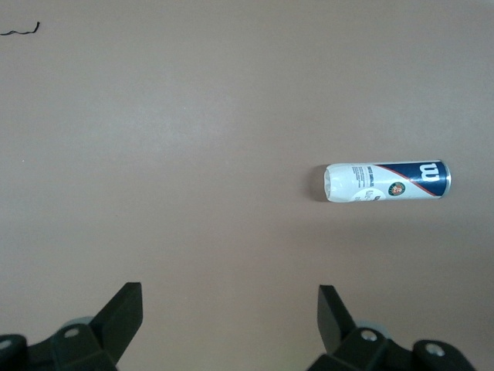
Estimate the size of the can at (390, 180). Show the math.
Real span ~ 22.3 cm
Edge pixels: (324, 183), (450, 179)
Apparent span = sqrt((450 - 324)**2 + (183 - 179)**2) = 126 px
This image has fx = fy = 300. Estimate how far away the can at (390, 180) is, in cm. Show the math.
Distance = focal length * real span / apparent span = 300 * 22.3 / 126 = 53.1 cm
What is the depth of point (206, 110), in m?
0.613
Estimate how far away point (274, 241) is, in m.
0.639
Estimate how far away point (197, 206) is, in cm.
63.8
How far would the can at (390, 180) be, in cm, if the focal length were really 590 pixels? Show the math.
Distance = focal length * real span / apparent span = 590 * 22.3 / 126 = 104.4 cm
